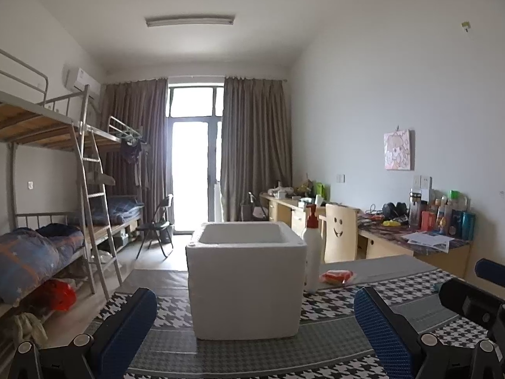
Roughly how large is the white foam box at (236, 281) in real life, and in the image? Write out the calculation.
True size ≈ 16.9 cm
Opposite edges: (187, 282), (305, 280)
Size in the image = √((305 - 187)² + (282 - 280)²) = 118 px
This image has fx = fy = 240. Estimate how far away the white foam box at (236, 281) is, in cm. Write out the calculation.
Depth = focal length · true size / size in the image = 240 · 16.9 / 118 = 34.4 cm
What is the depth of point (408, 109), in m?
1.33
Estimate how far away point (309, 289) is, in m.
0.51
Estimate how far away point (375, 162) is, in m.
1.81
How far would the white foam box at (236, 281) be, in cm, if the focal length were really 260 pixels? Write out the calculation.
Depth = focal length · true size / size in the image = 260 · 16.9 / 118 = 37.2 cm
